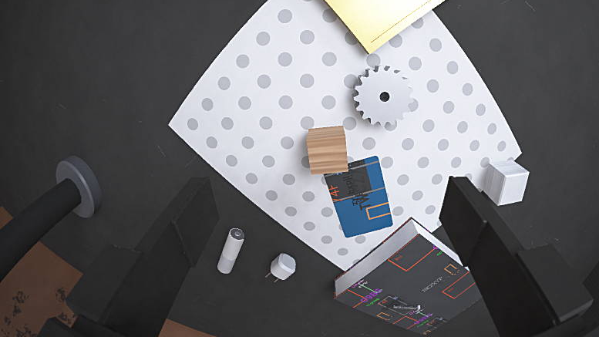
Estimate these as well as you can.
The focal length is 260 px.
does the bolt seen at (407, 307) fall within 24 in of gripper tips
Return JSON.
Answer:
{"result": true}
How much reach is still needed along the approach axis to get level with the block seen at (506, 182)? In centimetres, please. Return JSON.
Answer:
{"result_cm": 9}
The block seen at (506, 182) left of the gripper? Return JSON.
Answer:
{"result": false}
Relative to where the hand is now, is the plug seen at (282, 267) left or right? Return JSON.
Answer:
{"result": "left"}
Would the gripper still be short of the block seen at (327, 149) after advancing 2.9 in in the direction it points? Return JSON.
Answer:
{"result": true}
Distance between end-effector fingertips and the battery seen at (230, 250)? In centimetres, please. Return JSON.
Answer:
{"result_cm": 21}
